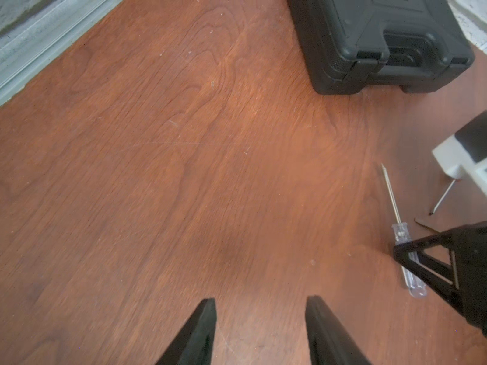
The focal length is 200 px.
### By how much, and which way, is the black tool case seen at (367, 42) off to the side of the gripper?
Should be 11.7 cm to the right.

### Looking at the wrist feed, should the fingers be moved up or down to point at the black tool case?
Up, in the camera frame.

### Need depth of the black tool case from the camera.
I'd say 22.9 cm.

